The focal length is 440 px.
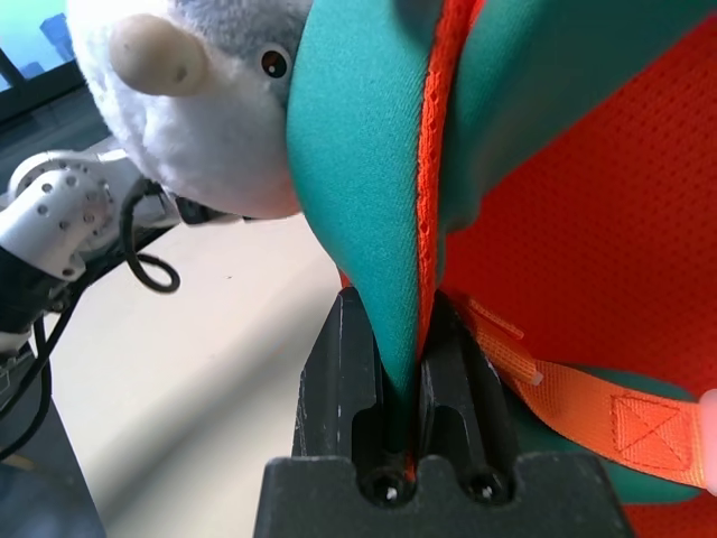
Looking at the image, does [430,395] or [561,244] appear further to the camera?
[561,244]

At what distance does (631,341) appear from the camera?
0.490ft

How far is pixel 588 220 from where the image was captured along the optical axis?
138 mm

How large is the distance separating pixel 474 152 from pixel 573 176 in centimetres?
6.7

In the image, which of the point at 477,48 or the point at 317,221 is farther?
the point at 317,221

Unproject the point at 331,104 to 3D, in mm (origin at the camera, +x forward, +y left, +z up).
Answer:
(89, 4, 33)

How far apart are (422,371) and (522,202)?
8.1cm

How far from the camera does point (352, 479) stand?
6.0 centimetres

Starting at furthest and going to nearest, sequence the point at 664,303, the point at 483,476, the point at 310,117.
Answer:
the point at 664,303, the point at 310,117, the point at 483,476

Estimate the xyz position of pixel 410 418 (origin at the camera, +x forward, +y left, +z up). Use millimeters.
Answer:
(88, -12, -30)

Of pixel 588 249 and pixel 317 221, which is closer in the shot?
pixel 317 221

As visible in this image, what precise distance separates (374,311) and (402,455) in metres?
0.029

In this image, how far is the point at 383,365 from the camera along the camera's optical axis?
0.295 ft

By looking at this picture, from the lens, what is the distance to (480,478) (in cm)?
6.3

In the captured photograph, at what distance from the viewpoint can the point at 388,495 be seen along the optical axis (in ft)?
0.208

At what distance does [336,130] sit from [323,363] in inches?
1.85

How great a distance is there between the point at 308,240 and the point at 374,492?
0.471 meters

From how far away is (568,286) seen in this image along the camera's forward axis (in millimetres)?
150

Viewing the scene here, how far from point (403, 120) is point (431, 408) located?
51 millimetres

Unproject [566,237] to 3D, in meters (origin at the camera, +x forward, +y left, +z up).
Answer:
(0.143, -0.069, 0.010)

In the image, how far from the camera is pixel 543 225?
0.144 metres

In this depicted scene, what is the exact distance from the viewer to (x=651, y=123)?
12.1cm

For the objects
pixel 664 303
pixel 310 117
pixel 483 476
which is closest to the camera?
pixel 483 476
